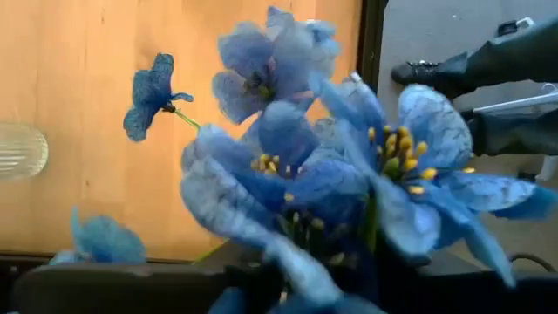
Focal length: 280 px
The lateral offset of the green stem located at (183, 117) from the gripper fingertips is 0.11 m to the left.
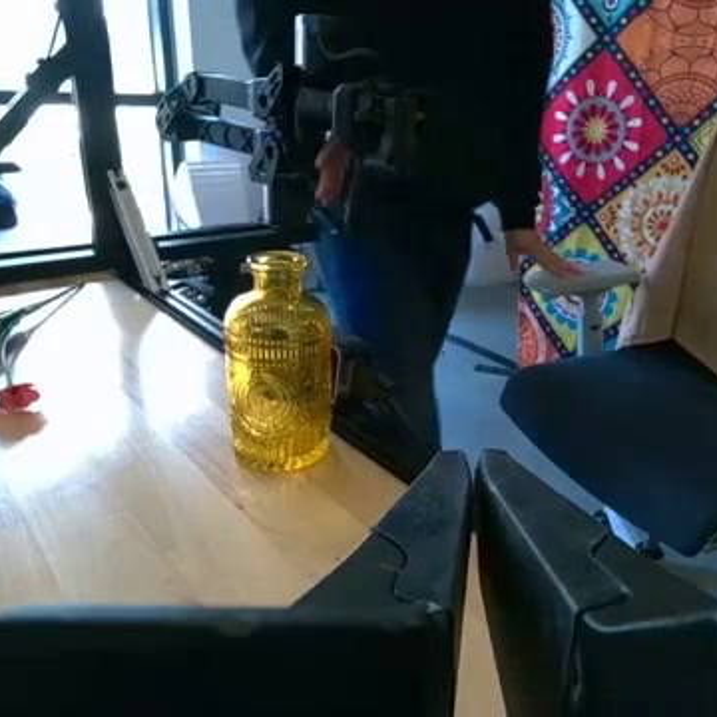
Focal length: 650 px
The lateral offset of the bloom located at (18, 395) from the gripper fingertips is 0.29 m to the left.
